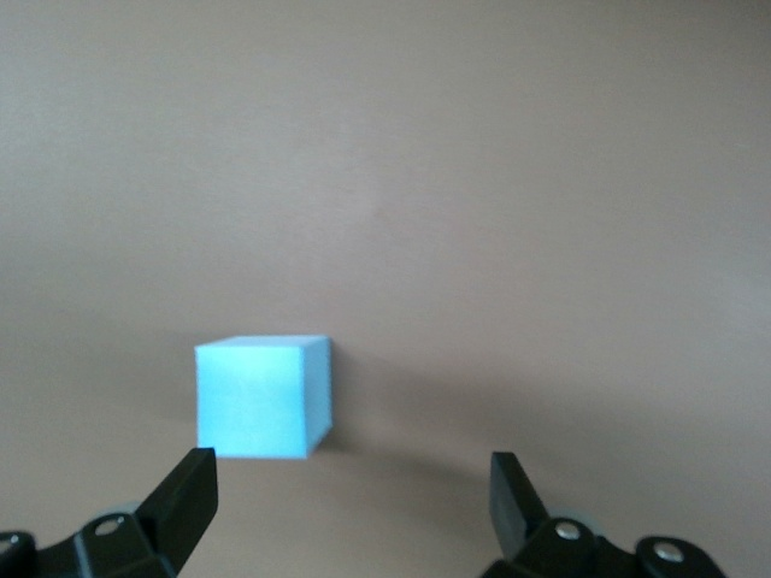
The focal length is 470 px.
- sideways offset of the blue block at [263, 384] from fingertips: left by 0.054 m
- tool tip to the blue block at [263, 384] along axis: 0.081 m
